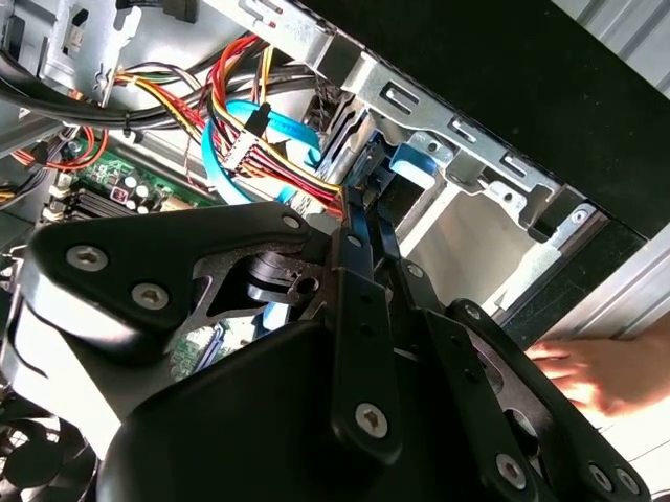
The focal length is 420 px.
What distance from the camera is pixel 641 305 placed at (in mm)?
382

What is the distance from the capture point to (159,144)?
0.295 metres

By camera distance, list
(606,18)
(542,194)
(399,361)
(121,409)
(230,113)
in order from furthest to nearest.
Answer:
(606,18) → (230,113) → (542,194) → (399,361) → (121,409)

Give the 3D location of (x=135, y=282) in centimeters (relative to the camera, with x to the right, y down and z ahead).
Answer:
(-3.4, 0.6, 7.2)

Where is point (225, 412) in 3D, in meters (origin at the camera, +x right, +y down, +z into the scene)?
(-0.017, 0.026, 0.065)

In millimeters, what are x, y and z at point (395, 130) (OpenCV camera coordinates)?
(22, -42, 148)

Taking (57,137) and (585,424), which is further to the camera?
(57,137)

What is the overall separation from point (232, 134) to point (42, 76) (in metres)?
0.148

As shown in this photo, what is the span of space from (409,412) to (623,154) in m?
0.110

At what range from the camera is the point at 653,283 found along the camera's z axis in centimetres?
37.0

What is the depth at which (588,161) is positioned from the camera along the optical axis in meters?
0.130

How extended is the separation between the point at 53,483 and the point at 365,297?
1.145 ft

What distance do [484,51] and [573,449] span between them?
10.1 cm

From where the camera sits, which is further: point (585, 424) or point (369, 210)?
point (369, 210)

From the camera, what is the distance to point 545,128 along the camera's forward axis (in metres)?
0.124

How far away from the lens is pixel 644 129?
12.5 centimetres

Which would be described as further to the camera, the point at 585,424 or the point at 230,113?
the point at 230,113

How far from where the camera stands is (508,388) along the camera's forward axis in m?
0.104

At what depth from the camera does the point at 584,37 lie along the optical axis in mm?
112

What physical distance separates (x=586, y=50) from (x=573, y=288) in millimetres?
83

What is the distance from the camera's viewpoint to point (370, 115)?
0.167 m

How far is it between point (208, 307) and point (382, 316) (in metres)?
0.042

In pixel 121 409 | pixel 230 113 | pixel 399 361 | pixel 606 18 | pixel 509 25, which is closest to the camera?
pixel 121 409
